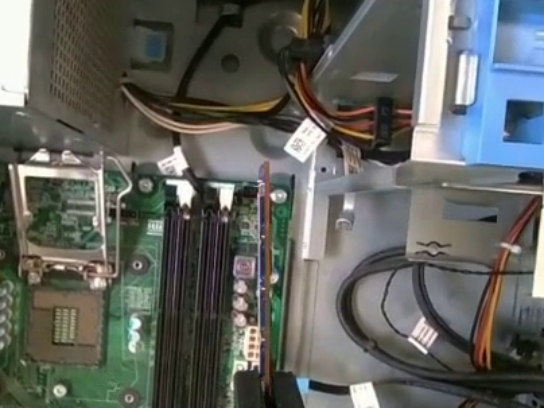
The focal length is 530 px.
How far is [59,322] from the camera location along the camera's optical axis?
0.28 meters

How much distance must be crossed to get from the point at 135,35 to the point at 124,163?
6.9cm

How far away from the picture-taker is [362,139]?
27.1cm

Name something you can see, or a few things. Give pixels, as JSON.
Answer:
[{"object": "ram", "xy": [264, 271]}]

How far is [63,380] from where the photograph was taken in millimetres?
278

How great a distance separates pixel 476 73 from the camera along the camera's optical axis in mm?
145

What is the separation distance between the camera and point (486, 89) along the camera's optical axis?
141mm

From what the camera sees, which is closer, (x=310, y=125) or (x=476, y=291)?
(x=310, y=125)

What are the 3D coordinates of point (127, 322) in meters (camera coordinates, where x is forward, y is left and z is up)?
(0.282, 0.079, -0.065)

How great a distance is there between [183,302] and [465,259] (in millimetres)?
142

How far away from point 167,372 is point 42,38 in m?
0.19

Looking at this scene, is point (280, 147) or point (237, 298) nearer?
point (237, 298)

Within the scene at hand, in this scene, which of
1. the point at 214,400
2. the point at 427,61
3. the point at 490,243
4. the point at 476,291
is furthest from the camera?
the point at 476,291

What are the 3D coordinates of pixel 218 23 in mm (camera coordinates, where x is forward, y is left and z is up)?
(295, 29, 97)

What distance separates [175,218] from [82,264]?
0.06 metres

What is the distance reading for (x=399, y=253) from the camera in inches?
11.84

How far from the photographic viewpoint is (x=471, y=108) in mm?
147

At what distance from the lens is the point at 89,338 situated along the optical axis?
0.910ft
